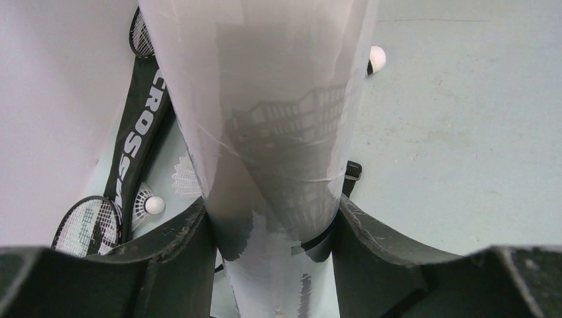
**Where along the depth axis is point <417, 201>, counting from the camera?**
That's 24.2 centimetres.

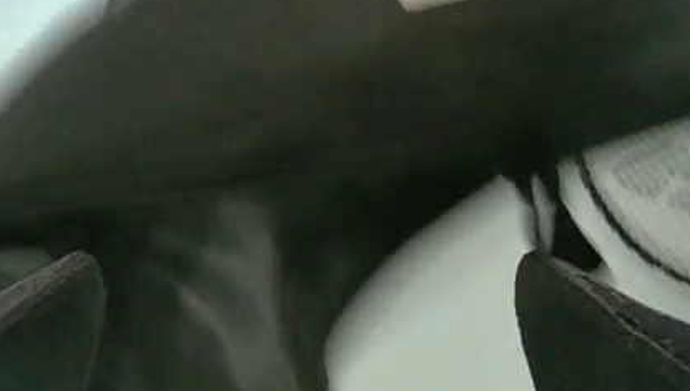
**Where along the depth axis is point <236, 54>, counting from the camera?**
That's 17.1 centimetres.

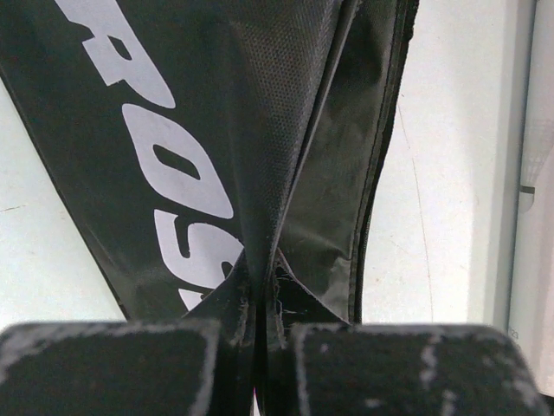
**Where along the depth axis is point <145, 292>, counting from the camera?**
That's 22.7 centimetres.

